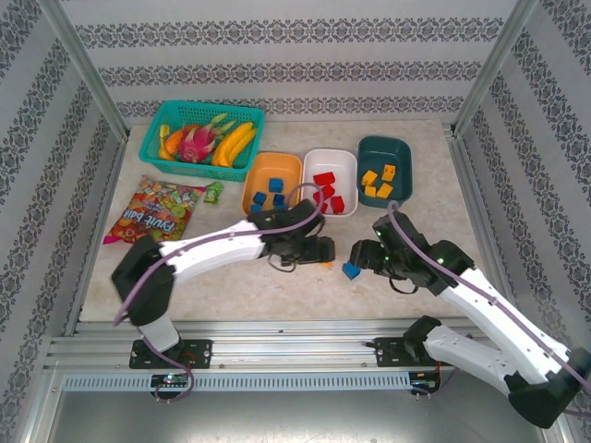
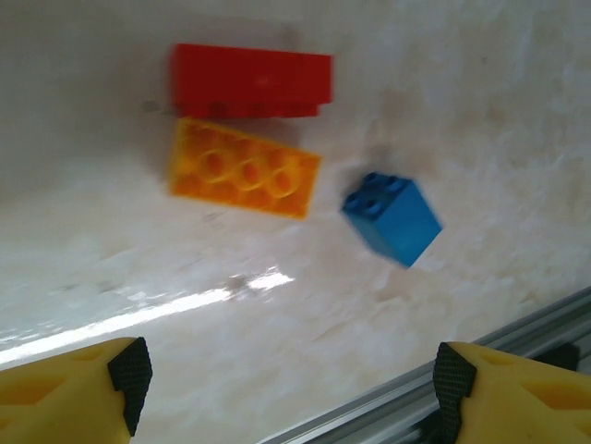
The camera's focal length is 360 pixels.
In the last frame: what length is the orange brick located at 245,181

~64 mm.

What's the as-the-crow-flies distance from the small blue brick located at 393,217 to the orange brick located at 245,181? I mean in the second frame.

~77 mm.

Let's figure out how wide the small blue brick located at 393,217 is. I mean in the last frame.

~48 mm.

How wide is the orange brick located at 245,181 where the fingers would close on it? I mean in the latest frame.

~30 mm.

